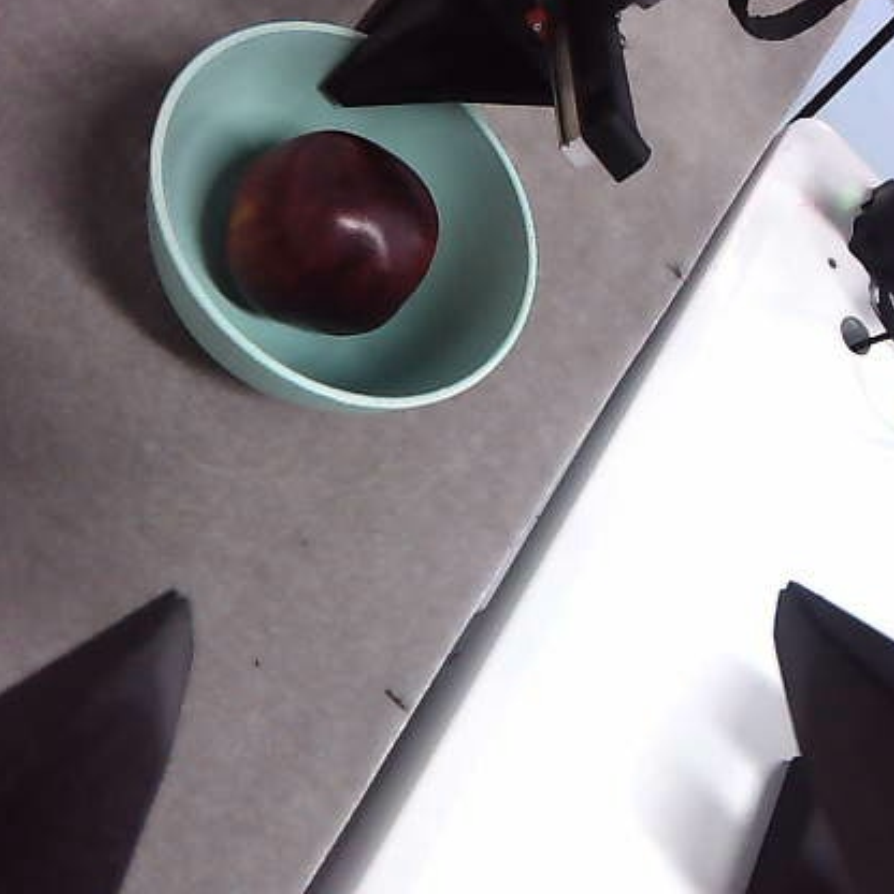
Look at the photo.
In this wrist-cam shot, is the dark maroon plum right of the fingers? no
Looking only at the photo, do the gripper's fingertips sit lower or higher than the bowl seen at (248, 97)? lower
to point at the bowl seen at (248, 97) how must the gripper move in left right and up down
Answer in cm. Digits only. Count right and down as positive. (-8, -5)
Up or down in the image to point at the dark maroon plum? up
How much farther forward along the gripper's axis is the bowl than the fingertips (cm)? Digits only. 21
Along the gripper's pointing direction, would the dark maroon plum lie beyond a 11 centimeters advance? yes
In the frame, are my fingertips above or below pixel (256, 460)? below
